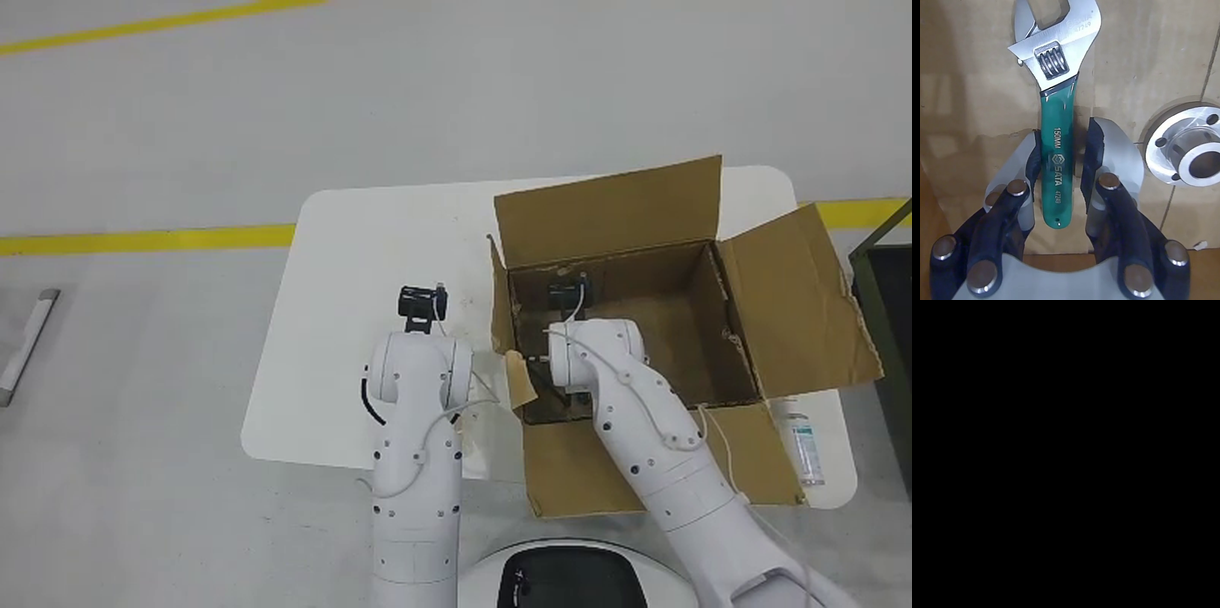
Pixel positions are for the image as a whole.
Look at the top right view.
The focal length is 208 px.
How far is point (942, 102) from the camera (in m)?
0.113
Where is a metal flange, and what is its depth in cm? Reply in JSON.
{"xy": [1193, 150], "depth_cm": 10.2}
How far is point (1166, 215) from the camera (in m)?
0.153
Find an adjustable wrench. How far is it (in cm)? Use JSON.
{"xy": [1057, 59], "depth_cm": 9.8}
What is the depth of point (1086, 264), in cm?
17.1
